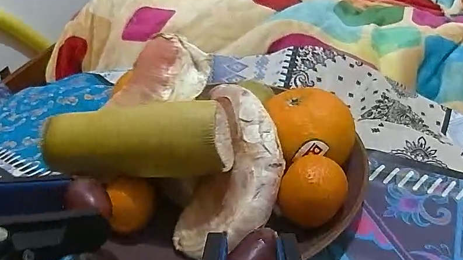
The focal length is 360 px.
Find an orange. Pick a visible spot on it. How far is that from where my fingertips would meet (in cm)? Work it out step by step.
Where the fingertips would meet: pixel (249, 258), depth ≈ 12.9 cm
Orange: pixel (313, 186), depth ≈ 17.0 cm
Ahead = object depth − fingertip depth = 17.0 − 12.9 = 4.1 cm
Right of the fingertips ≈ 3.1 cm
Down from the fingertips ≈ -2.4 cm
Distance = √(ahead² + right² + down²) = √(4.1² + 3.1² + (-2.4)²) = 5.7 cm
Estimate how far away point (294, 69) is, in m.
0.40
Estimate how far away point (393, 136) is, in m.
0.24
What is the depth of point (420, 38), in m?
0.45
